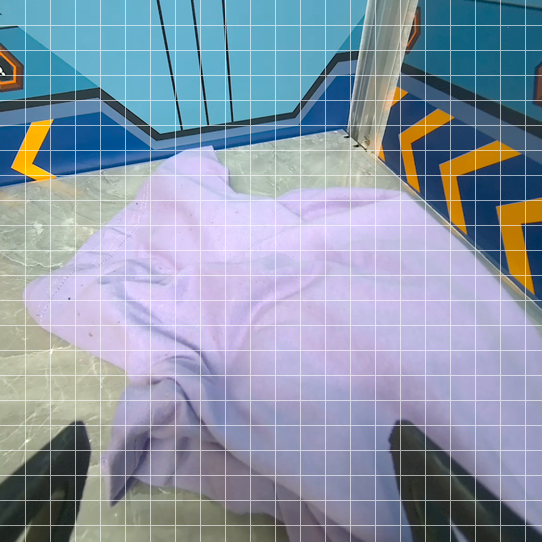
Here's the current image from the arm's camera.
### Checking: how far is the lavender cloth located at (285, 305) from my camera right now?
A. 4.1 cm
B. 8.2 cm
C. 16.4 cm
C. 16.4 cm

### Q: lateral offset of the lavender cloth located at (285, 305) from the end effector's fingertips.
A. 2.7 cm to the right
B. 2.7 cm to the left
A. 2.7 cm to the right

